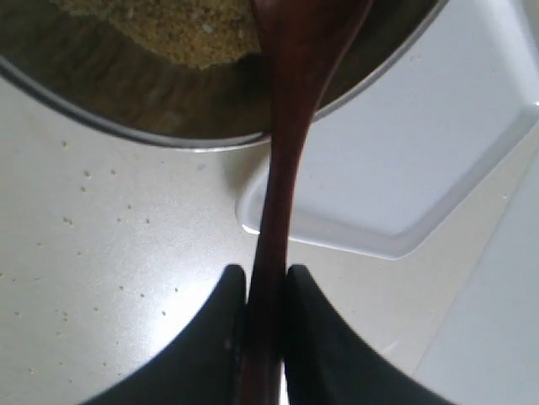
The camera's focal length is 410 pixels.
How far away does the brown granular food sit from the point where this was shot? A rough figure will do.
122 millimeters
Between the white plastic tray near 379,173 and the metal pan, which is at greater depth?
the white plastic tray
